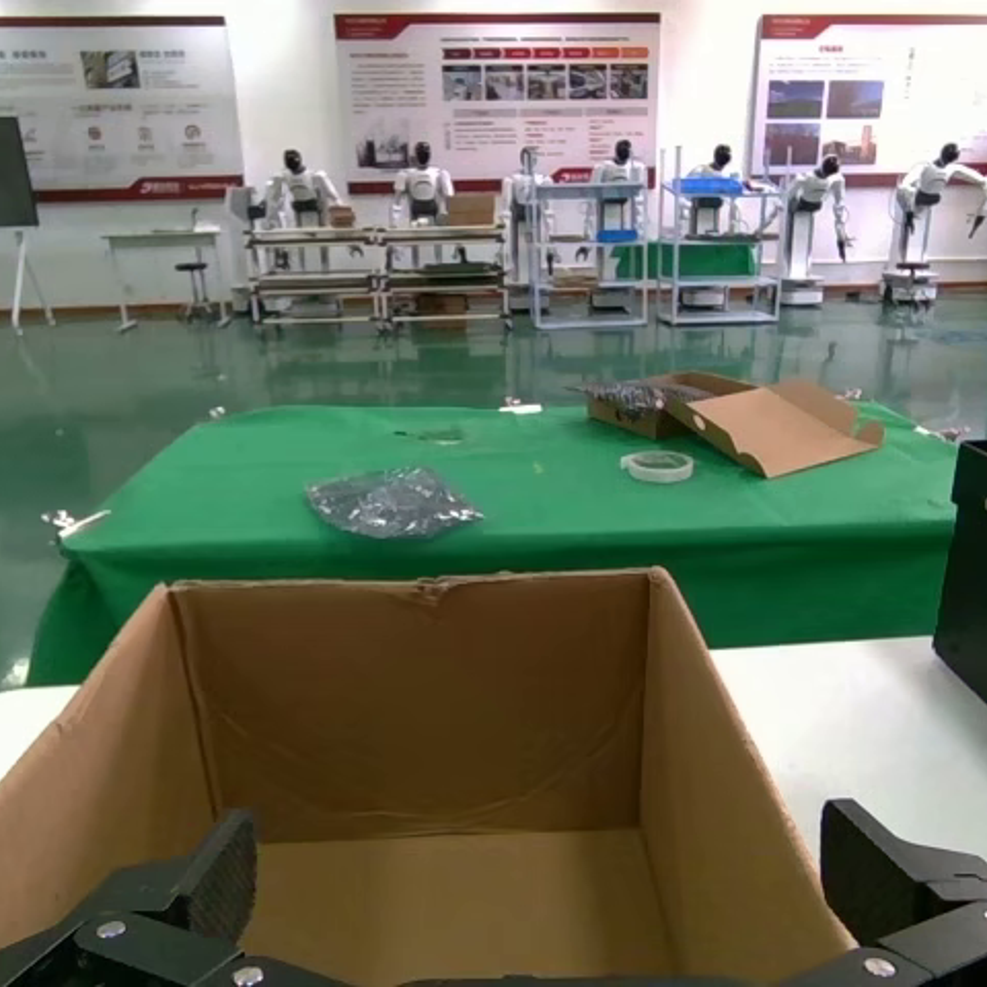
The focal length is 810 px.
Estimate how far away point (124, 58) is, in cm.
601.7
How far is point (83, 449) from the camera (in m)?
3.811
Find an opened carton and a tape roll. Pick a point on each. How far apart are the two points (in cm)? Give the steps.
Opened carton: pixel (763, 422), depth ≈ 116.3 cm
Tape roll: pixel (654, 463), depth ≈ 108.1 cm
Difference in the image plane ≈ 18.3 cm
Depth difference = 116.3 - 108.1 = 8.2 cm
Distance = sqrt(difference in the image plane^2 + depth difference^2) = sqrt(18.3^2 + 8.2^2) = 20.1 cm
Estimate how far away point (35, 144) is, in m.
6.109
